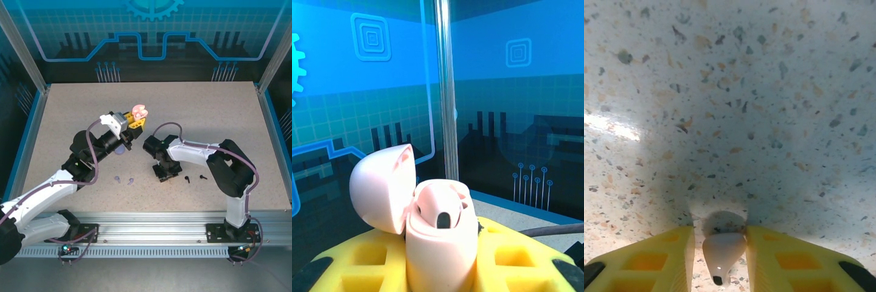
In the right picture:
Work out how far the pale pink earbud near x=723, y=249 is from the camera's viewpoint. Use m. Roughly 0.084m.
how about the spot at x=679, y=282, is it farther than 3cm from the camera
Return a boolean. True
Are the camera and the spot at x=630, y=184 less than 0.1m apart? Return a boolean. True
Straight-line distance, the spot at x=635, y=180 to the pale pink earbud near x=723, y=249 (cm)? Roughly 3.9cm.
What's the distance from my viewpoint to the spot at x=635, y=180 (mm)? Roughly 78mm.
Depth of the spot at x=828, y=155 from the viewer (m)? Roughly 0.079m.
